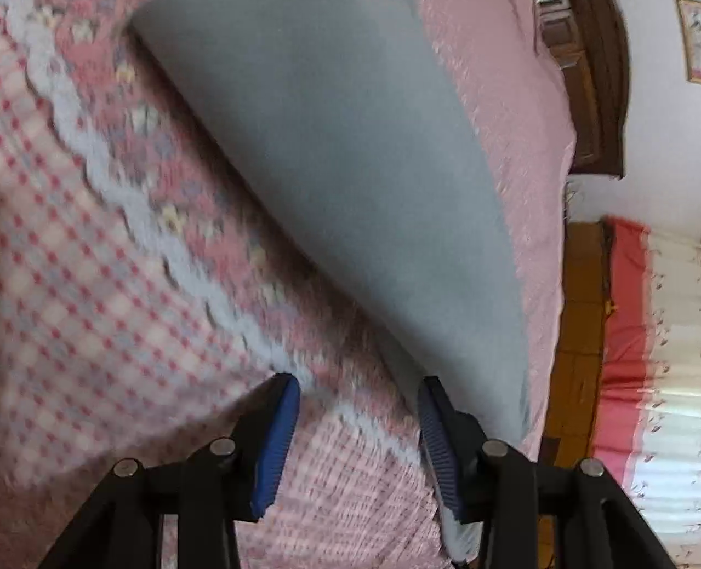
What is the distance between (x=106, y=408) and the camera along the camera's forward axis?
7.4cm

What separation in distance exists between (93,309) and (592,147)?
261.6 centimetres

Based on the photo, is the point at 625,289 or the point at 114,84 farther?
the point at 625,289

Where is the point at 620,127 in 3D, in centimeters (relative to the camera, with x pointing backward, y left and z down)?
(-152.2, -179.7, -107.7)

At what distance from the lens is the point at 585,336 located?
1.851m

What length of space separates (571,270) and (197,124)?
2702 mm

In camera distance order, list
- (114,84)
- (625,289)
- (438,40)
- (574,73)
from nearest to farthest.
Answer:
(114,84), (438,40), (574,73), (625,289)

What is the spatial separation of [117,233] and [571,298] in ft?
8.462

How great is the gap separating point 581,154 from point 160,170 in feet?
8.505

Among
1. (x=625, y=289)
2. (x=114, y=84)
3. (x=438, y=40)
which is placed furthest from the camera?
(x=625, y=289)

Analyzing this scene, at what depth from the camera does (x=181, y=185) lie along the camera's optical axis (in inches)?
3.65

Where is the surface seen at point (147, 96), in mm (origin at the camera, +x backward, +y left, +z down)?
(-79, 64, -60)

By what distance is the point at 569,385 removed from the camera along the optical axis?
1.725m

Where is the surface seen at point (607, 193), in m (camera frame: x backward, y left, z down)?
(-2.035, -2.046, -0.750)

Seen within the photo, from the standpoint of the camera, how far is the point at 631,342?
1.787 meters

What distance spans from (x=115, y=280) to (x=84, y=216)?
2.1 cm

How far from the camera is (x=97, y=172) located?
0.232 feet

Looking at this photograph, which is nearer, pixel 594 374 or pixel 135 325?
pixel 135 325

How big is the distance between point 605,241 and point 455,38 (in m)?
2.695

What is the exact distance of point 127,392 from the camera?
0.263 ft

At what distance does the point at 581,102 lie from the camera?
5.018ft

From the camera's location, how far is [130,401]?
8.1 centimetres

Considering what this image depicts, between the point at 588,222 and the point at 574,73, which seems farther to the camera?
the point at 588,222
